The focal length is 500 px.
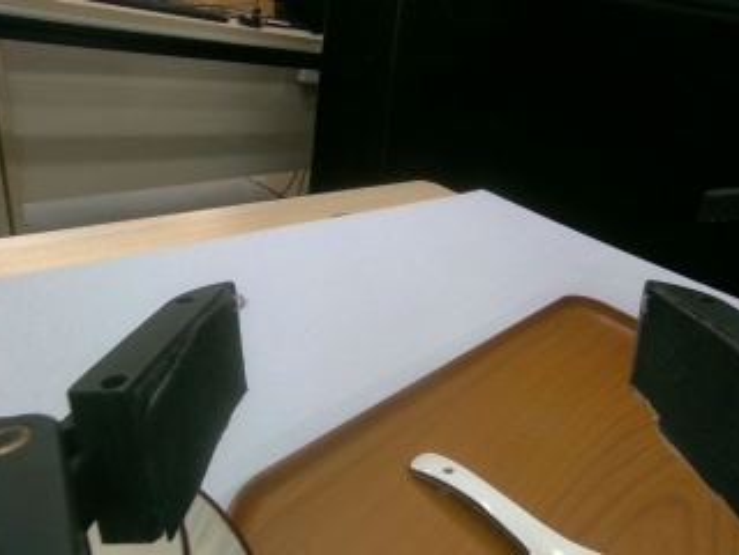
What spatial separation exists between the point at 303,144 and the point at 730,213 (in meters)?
1.619

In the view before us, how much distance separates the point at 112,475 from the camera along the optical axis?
0.066 meters

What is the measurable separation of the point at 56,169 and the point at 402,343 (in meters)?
1.282

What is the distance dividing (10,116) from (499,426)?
133.1 centimetres

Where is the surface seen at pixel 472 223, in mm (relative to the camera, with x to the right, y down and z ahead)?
(123, -65, 595)

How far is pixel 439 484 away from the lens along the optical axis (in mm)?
235

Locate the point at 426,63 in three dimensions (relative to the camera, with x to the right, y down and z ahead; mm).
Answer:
(168, -630, 1470)

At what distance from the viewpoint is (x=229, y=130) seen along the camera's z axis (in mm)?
1592

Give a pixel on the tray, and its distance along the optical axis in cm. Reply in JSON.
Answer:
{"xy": [543, 417], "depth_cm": 30.3}

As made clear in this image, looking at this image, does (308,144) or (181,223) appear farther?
(308,144)

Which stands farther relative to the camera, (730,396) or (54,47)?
(54,47)

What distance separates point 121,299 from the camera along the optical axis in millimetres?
335

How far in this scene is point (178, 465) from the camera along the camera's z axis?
7.4 centimetres

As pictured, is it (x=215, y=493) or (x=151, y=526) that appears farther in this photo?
(x=215, y=493)

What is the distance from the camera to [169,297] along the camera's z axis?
34.8 centimetres

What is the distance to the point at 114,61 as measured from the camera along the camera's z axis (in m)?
1.267

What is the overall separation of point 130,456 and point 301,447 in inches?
7.23

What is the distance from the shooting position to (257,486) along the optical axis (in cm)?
21.9
